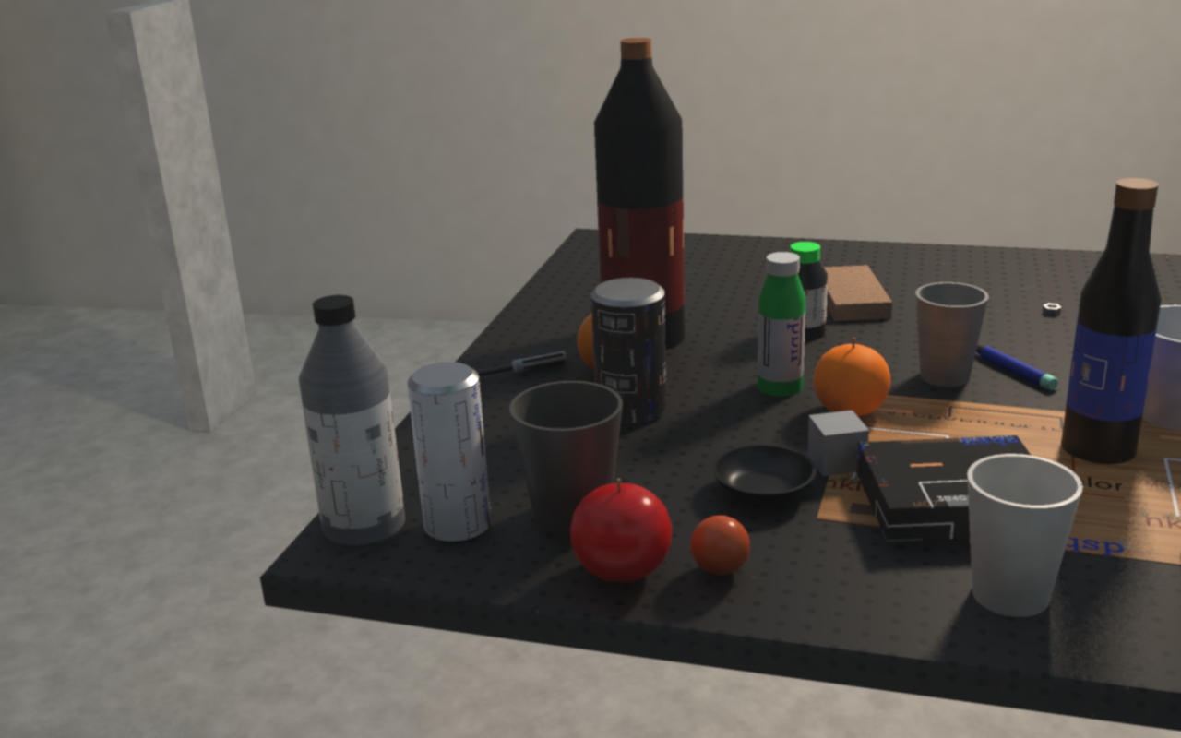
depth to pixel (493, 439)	1089 mm.
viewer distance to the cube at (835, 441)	990 mm.
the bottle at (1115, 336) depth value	955 mm.
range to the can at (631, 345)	1067 mm.
